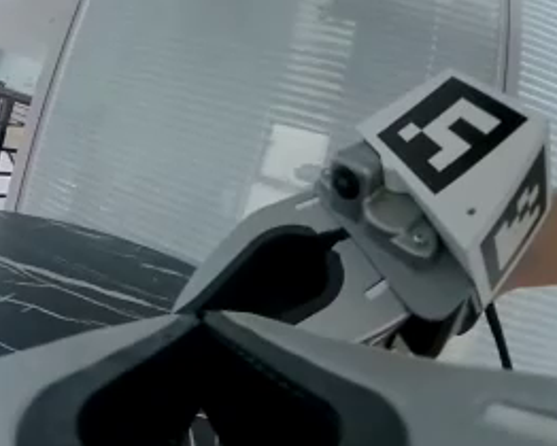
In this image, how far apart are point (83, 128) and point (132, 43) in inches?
10.55

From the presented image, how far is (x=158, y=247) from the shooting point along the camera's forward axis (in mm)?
725

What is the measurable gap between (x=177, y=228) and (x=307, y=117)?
38.5 cm

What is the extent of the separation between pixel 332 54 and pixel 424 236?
612 millimetres

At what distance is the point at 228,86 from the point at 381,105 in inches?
13.33

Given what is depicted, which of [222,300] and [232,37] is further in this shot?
[232,37]

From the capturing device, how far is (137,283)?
19.21 inches

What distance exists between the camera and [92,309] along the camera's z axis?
0.370m

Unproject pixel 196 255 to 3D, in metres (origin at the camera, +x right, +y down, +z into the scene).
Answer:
(-0.183, 0.079, 0.718)

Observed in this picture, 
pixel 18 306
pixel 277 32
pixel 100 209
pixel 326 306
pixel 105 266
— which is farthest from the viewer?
pixel 100 209

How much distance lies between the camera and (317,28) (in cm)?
64.3

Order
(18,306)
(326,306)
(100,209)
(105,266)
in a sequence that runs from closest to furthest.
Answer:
(326,306) < (18,306) < (105,266) < (100,209)

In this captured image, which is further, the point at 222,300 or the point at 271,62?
the point at 271,62

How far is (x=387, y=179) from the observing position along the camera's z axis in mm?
177

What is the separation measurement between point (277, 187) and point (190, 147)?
0.725ft

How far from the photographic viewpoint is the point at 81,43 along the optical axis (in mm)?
694

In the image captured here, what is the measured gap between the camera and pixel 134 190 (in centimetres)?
72.2

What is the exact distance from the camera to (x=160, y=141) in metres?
0.703

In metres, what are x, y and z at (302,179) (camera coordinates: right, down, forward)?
(0.053, -0.090, 0.678)

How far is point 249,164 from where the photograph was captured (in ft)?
2.263

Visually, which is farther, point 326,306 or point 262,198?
point 262,198

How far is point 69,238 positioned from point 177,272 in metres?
0.220

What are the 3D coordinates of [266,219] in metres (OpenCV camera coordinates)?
(-0.007, -0.002, 0.193)
